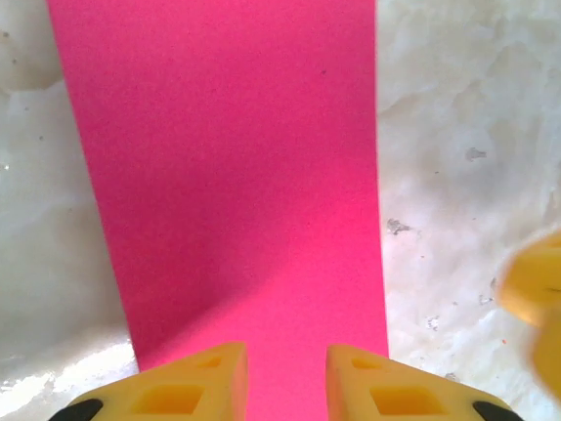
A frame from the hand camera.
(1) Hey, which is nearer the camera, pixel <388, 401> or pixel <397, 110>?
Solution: pixel <388, 401>
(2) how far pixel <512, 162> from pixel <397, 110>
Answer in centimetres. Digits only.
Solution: 8.0
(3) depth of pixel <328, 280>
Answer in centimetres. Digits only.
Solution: 13.9
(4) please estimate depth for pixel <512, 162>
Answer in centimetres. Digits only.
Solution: 18.3
